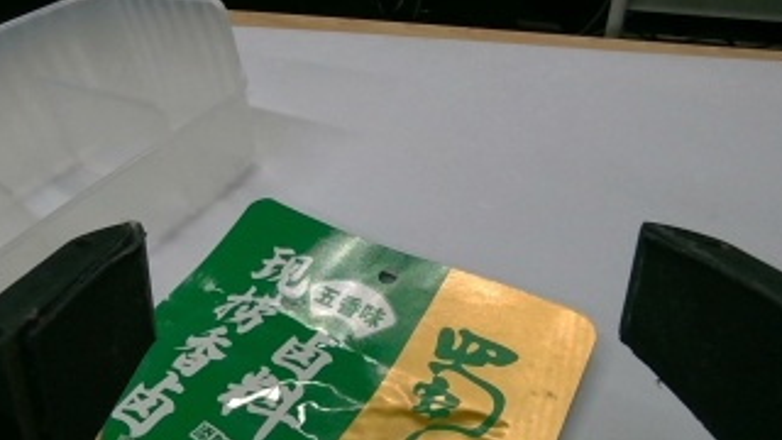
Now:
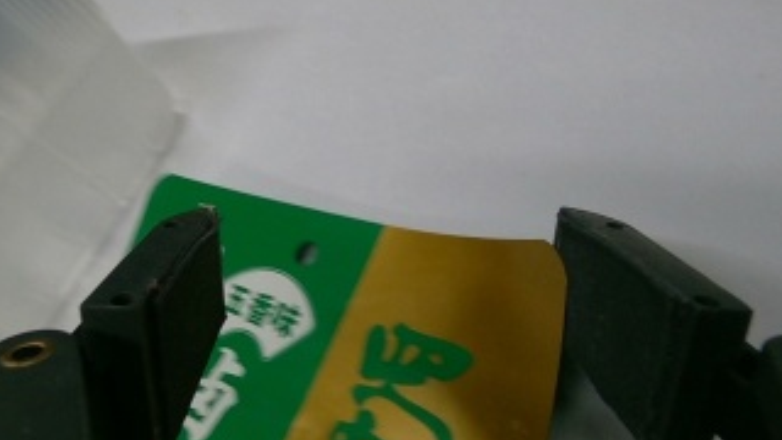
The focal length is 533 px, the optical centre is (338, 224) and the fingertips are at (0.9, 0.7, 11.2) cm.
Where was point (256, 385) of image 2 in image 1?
[347, 354]
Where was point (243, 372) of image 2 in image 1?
[336, 345]
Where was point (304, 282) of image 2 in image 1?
[386, 294]
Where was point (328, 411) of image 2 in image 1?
[410, 375]
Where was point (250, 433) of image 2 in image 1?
[345, 382]
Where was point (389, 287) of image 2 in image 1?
[455, 306]
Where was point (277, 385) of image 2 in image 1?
[366, 355]
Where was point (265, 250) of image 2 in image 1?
[352, 268]
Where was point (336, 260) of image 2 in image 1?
[412, 283]
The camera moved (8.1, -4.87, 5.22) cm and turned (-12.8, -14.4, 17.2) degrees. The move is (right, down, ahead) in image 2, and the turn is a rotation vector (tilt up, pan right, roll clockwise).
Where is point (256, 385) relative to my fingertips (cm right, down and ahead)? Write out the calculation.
In image 1: (347, 354)
Lens distortion: small
Without the rotation = (347, 354) rotated by (12.8, 14.4, -17.2) degrees = (502, 208)
Disparity in x = 502 − 256 = 246 px
Pixels from centre = 502 − 338 = 164 px
Depth = (focal length × move right − pixels from centre × move ahead) ÷ disparity = (533 × 8.1 − 164 × 5.22) ÷ 246 = (4317.3 − 856.08) ÷ 246 = 3461.22 ÷ 246 = 14.1 cm
Right of the camera = (x − centre x) × depth ÷ focal length = (256 − 338) × 14.1 ÷ 533 = -2.2 cm
Down from the camera = (y − centre y) × depth ÷ focal length = (385 − 224) × 14.1 ÷ 533 = 4.3 cm
From the fingertips = (right, down, depth) − fingertips = (-2.2, 4.3, 14.1) − (0.9, 0.7, 11.2) = (-3.1, 3.6, 2.9) cm
If I closed now, would that point be between the fingertips? no
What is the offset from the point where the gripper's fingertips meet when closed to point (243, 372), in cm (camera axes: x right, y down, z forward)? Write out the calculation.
In image 1: (336, 345)
Lens distortion: small
Without the rotation = (336, 345) rotated by (12.8, 14.4, -17.2) degrees = (489, 202)
Disparity in x = 489 − 243 = 246 px
Pixels from centre = 489 − 338 = 151 px
Depth = (focal length × move right − pixels from centre × move ahead) ÷ disparity = (533 × 8.1 − 151 × 5.22) ÷ 246 = (4317.3 − 788.22) ÷ 246 = 3529.08 ÷ 246 = 14.3 cm
Right of the camera = (x − centre x) × depth ÷ focal length = (243 − 338) × 14.3 ÷ 533 = -2.5 cm
Down from the camera = (y − centre y) × depth ÷ focal length = (372 − 224) × 14.3 ÷ 533 = 4.0 cm
From the fingertips = (right, down, depth) − fingertips = (-2.5, 4.0, 14.3) − (0.9, 0.7, 11.2) = (-3.4, 3.3, 3.1) cm
If I closed now, would that point be between the fingertips? no
